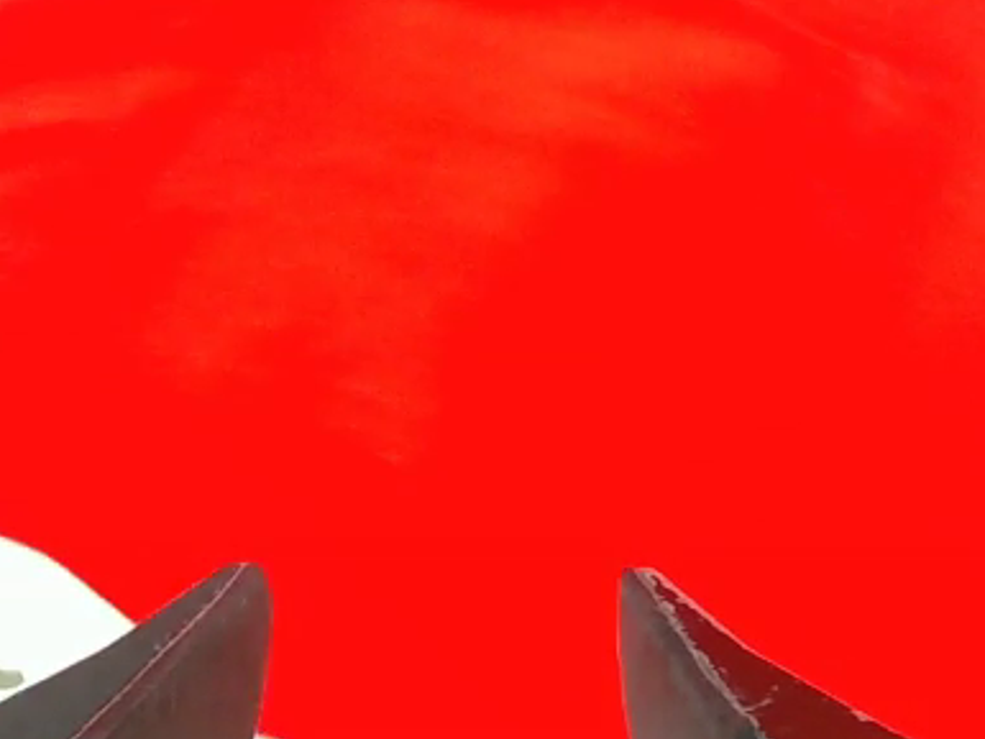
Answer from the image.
Distance the end effector must still advance to come level with the wrinkled red cloth at (446, 210)? Give it in millimetres.
160 mm.
